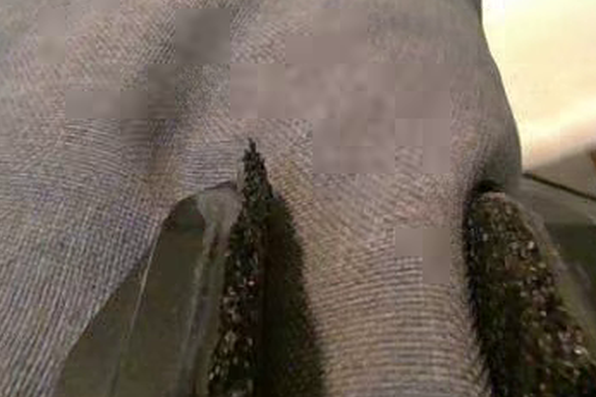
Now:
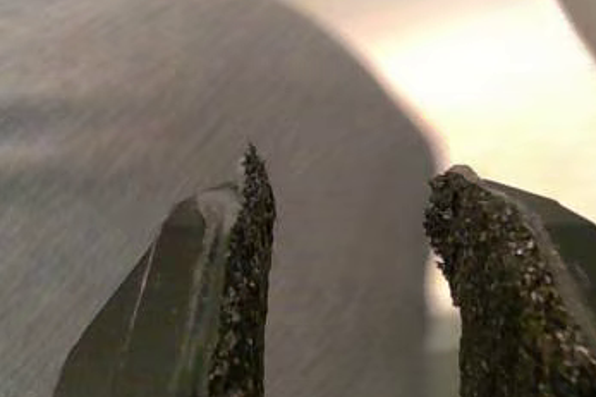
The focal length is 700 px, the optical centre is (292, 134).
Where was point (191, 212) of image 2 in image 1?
on the gripper
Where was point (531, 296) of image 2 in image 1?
on the gripper
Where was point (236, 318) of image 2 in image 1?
on the gripper
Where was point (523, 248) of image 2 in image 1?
on the gripper
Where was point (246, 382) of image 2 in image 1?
on the gripper
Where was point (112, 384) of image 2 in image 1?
on the gripper
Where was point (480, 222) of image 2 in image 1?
on the gripper
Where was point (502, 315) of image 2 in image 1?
on the gripper
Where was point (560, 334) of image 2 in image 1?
on the gripper
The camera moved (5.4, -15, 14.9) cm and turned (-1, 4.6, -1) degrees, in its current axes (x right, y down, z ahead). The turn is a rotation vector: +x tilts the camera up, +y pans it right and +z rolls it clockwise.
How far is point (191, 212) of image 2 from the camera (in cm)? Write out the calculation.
In image 1: it moves with the camera, so can't triangulate
Depth ≈ 8.7 cm
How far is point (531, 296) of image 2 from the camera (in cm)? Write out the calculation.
In image 1: it moves with the camera, so can't triangulate
Depth ≈ 7.2 cm
